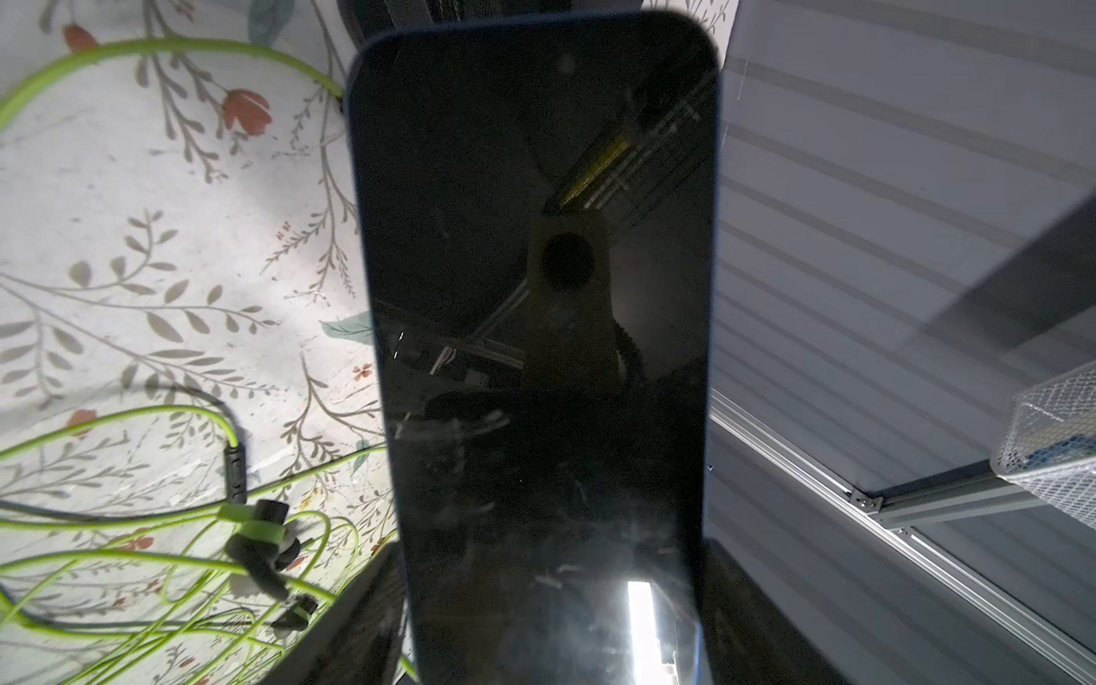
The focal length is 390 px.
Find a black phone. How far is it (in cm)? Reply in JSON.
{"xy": [523, 507], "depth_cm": 8.1}
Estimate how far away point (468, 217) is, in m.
0.069
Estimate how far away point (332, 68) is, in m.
0.120
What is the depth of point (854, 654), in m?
0.583
